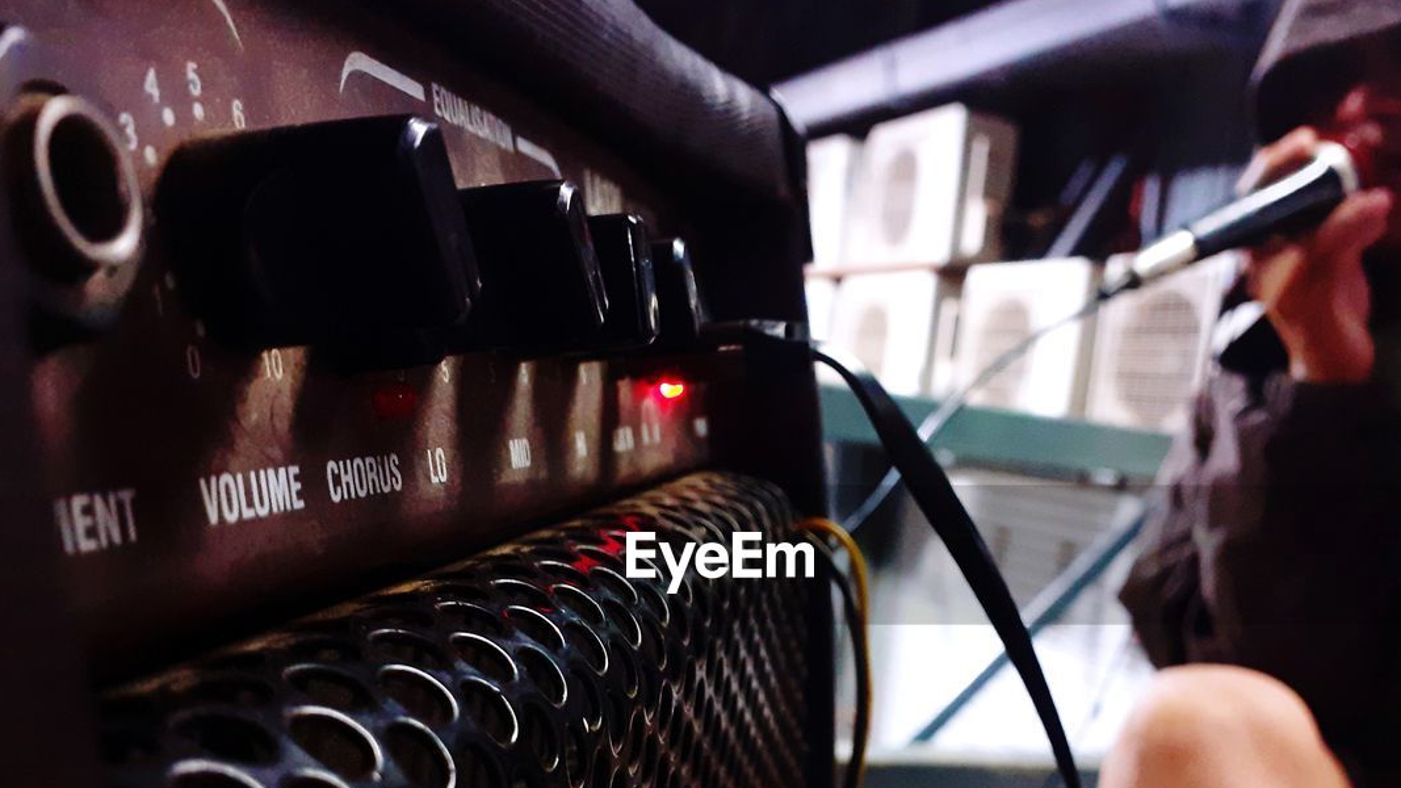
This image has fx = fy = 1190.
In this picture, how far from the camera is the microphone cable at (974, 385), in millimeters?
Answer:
About 921 millimeters.
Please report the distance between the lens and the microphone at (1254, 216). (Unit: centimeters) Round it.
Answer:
About 78 centimeters.
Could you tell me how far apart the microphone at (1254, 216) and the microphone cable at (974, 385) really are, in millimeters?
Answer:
About 238 millimeters.
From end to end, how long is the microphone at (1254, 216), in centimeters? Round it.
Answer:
About 17 centimeters.
